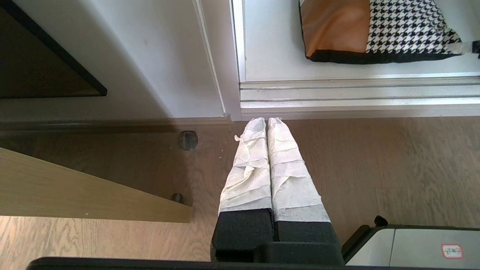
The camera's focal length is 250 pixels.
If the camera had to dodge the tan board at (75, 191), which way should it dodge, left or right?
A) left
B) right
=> B) right
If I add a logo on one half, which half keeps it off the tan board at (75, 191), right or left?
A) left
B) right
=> B) right
